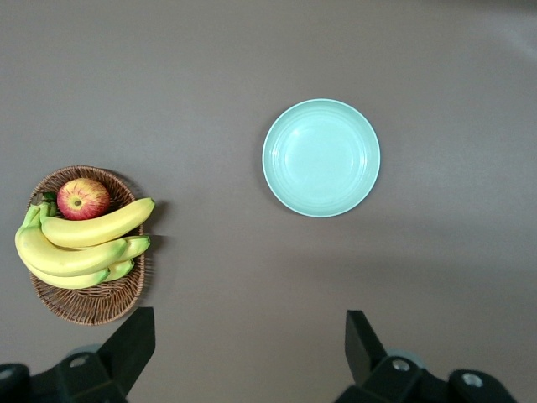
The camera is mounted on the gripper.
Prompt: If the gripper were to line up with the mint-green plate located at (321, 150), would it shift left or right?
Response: Right!

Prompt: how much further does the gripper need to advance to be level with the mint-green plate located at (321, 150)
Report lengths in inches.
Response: Roughly 16.3 inches ahead of the tips.

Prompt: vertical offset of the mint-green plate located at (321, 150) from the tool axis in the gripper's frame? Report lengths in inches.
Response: Move 4.8 inches up.

